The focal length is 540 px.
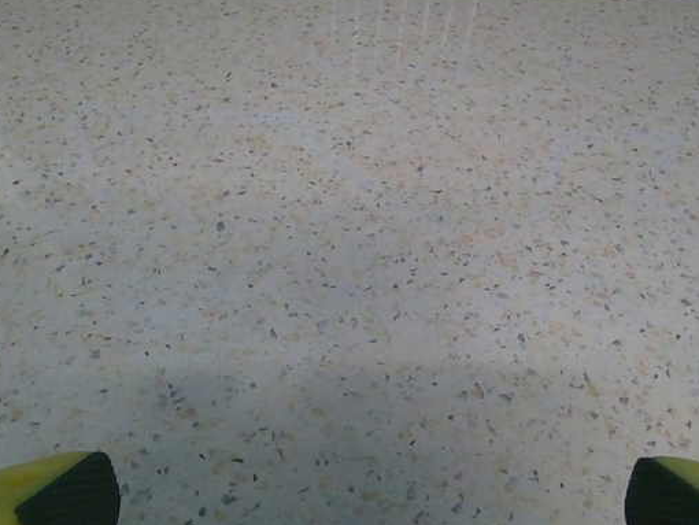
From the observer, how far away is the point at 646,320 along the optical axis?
0.202m

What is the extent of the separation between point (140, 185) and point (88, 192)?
0.022m

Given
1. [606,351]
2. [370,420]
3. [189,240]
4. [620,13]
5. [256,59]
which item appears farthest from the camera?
[620,13]

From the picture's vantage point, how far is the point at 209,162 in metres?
0.250

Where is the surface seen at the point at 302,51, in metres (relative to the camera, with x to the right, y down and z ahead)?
(-0.028, -0.123, 0.319)

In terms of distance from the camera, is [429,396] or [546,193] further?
[546,193]

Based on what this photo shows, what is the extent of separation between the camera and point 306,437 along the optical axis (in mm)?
166

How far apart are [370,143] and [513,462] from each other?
0.163 metres

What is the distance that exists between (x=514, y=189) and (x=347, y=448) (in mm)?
146

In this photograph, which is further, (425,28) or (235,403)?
(425,28)

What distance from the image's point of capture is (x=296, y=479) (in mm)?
158

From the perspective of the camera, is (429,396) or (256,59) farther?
(256,59)

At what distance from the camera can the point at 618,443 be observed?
168mm

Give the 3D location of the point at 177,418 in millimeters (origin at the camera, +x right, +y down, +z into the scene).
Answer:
(-55, 50, 169)

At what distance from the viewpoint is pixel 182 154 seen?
0.253 m

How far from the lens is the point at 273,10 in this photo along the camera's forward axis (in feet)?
1.152

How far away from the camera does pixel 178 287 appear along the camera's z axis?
0.664ft

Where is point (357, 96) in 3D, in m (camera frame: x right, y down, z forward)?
(0.004, -0.089, 0.290)

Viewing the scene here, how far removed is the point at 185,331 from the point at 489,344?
0.109m

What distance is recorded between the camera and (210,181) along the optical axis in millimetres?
242

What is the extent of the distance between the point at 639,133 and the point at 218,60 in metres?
0.234

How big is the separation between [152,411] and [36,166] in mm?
140

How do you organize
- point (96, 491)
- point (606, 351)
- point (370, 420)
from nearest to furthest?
point (96, 491) → point (370, 420) → point (606, 351)
